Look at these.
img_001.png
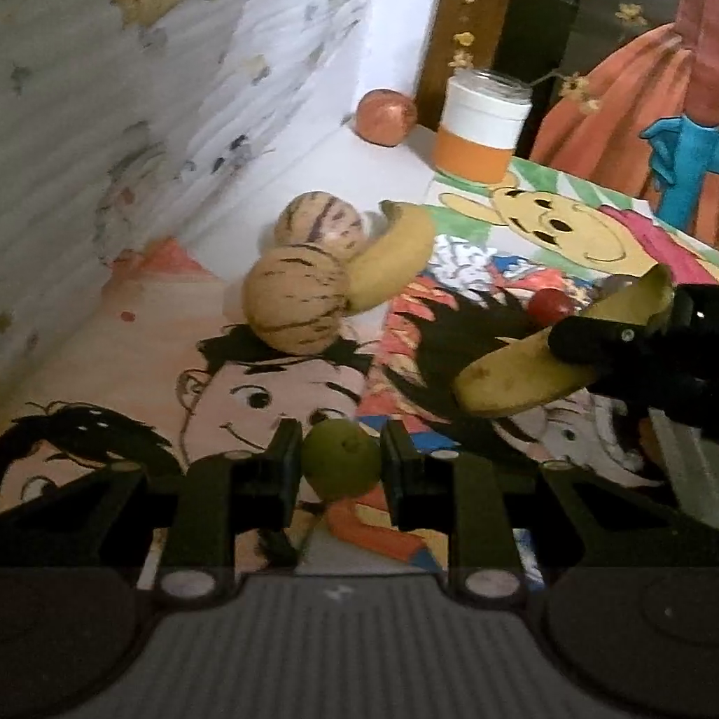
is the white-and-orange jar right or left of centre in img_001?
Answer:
right
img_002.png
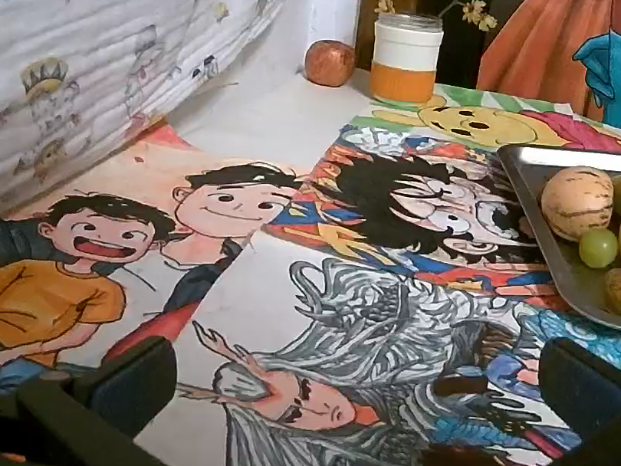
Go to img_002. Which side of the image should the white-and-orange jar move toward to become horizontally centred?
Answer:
left
